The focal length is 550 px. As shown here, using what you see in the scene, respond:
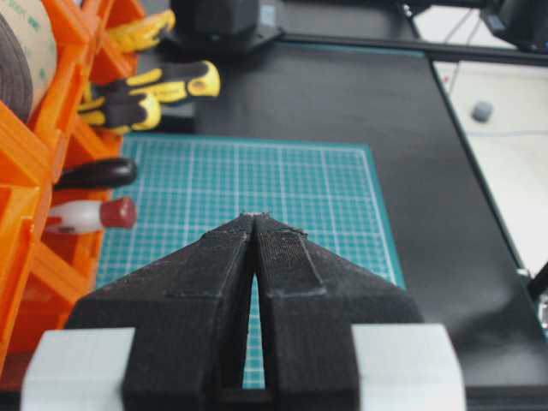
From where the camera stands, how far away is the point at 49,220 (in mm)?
312

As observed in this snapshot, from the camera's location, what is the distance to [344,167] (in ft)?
1.997

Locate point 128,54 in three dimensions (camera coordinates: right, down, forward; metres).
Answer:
(-0.112, -0.122, 0.449)

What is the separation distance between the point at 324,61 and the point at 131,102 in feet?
1.455

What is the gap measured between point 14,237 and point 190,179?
372 mm

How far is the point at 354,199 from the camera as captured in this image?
1.889 ft

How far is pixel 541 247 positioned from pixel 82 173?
50.8cm

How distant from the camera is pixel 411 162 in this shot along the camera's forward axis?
0.631 meters

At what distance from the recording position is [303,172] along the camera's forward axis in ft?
1.948

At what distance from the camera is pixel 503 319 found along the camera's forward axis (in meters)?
0.495

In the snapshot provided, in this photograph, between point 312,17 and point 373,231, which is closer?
point 373,231

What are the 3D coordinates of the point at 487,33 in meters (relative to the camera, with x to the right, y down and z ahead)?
(0.375, -0.282, 0.910)

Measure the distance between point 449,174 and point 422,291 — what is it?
0.585ft

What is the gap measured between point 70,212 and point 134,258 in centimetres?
18.5

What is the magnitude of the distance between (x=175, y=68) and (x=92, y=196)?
4.33 inches

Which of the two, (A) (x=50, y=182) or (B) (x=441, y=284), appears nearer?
(A) (x=50, y=182)

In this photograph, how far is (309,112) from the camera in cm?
67.1

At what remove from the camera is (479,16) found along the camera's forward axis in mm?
929

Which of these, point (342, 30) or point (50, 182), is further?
point (342, 30)

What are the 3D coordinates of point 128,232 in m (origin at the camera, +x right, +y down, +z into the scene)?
(-0.128, 0.029, 0.511)

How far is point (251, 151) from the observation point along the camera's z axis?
609mm

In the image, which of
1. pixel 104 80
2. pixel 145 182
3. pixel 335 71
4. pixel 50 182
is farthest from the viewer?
pixel 335 71

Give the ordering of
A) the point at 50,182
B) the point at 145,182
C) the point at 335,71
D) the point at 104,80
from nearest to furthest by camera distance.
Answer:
the point at 50,182 → the point at 104,80 → the point at 145,182 → the point at 335,71
